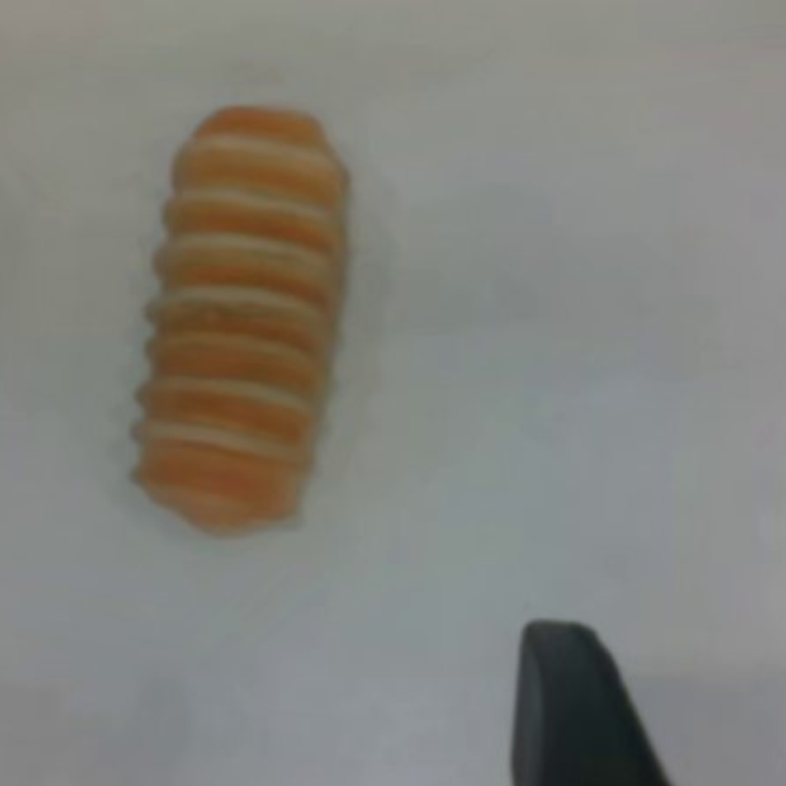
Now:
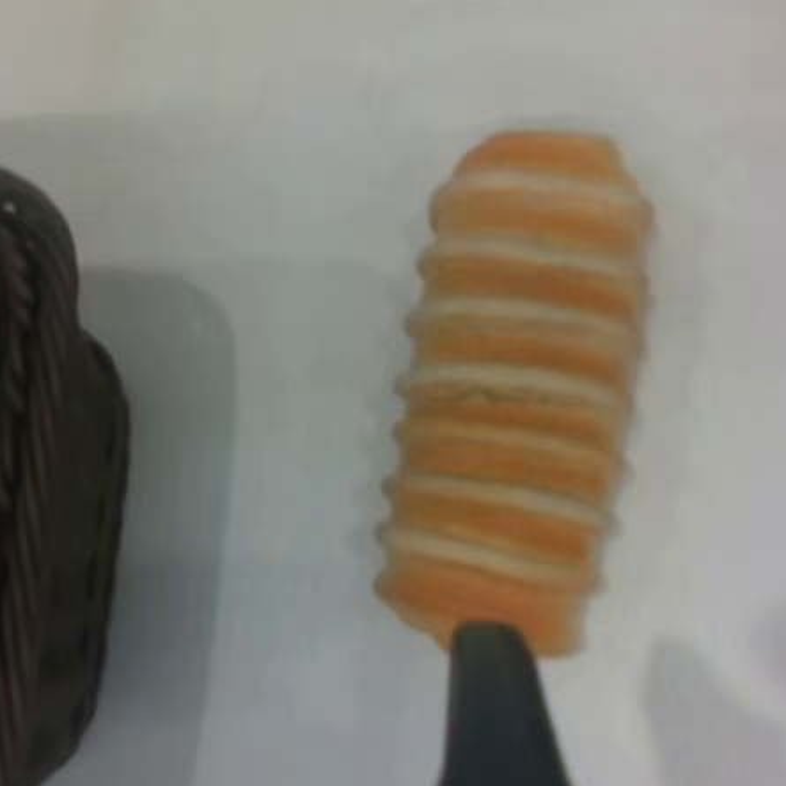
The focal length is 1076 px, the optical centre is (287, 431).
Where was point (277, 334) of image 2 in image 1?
[41, 279]
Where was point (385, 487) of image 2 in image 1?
[139, 395]
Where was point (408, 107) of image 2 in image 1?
[154, 91]
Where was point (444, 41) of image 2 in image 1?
[182, 39]
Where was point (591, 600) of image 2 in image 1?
[305, 482]
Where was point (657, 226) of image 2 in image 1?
[354, 192]
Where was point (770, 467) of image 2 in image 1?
[439, 375]
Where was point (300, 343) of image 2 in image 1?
[62, 286]
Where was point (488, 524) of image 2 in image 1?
[223, 411]
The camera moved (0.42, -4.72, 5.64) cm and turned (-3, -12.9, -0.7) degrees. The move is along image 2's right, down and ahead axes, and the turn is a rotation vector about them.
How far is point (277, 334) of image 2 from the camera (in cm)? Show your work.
Match in image 1: (41, 279)
Lens distortion: small
Corrected for the turn = (41, 279) rotated by (3, 12.9, 0.7) degrees = (289, 224)
Parallax in y = 224 - 334 = -110 px
Pixels from centre = 224 - 431 = -207 px
Depth = (focal length * move down - pixels from centre * move ahead) / parallax = (1076 * (-4.72) - (-207) * 5.64) / (-110) = (-5078.72 - (-1167.48)) / (-110) = -3911.24 / (-110) = 35.6 cm
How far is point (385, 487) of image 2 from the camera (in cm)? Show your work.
Match in image 1: (139, 395)
Lens distortion: small
Corrected for the turn = (139, 395) rotated by (3, 12.9, 0.7) degrees = (383, 338)
Parallax in y = 338 - 487 = -149 px
Pixels from centre = 338 - 431 = -93 px
Depth = (focal length * move down - pixels from centre * move ahead) / parallax = (1076 * (-4.72) - (-93) * 5.64) / (-149) = (-5078.72 - (-524.52)) / (-149) = -4554.2 / (-149) = 30.6 cm
